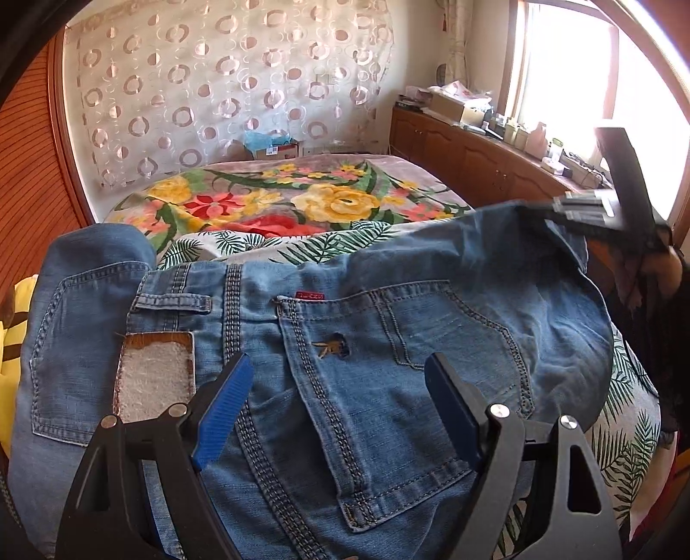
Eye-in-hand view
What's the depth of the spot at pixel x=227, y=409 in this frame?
The camera sees the spot at pixel x=227, y=409 at a depth of 8 cm.
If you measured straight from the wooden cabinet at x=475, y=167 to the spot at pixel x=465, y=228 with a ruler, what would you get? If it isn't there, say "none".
Measured in 3D, the distance from the wooden cabinet at x=475, y=167 to the spot at pixel x=465, y=228 is 146 cm.
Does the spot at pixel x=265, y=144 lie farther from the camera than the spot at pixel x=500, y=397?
Yes.
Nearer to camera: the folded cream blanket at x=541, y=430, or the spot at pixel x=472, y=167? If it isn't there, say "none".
none
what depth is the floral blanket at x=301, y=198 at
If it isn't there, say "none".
The camera is separated from the floral blanket at x=301, y=198 by 91 cm.
